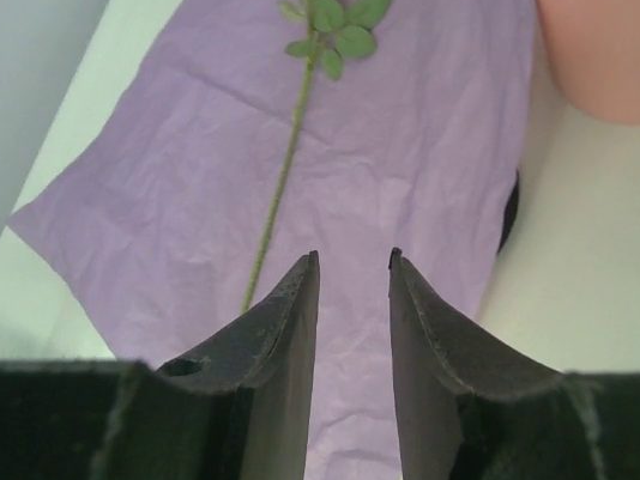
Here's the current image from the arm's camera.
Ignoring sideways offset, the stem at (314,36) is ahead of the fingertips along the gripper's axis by 36 cm.
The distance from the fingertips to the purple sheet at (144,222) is 44 cm.
